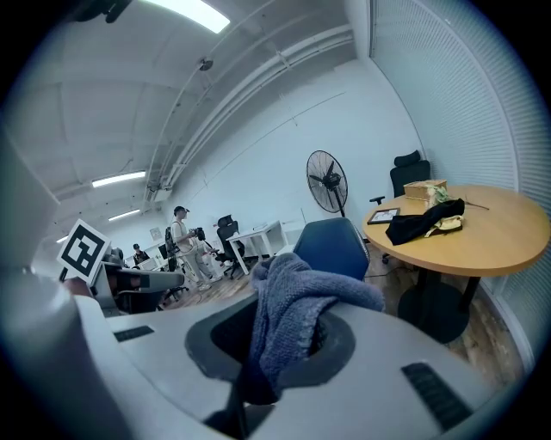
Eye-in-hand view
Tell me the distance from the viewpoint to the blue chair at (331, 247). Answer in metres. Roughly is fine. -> Looks like 0.7 metres.
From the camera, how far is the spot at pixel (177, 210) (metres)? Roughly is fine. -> The depth is 2.2 metres.
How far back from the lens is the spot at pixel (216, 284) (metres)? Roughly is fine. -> Depth: 2.2 metres.
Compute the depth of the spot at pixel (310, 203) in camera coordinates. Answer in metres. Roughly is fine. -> Maybe 1.9 metres.
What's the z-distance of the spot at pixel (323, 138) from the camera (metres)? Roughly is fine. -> I'd estimate 1.6 metres.
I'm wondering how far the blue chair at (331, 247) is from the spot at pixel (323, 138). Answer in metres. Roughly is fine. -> roughly 1.6 metres
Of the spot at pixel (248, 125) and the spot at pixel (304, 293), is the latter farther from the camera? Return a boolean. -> false
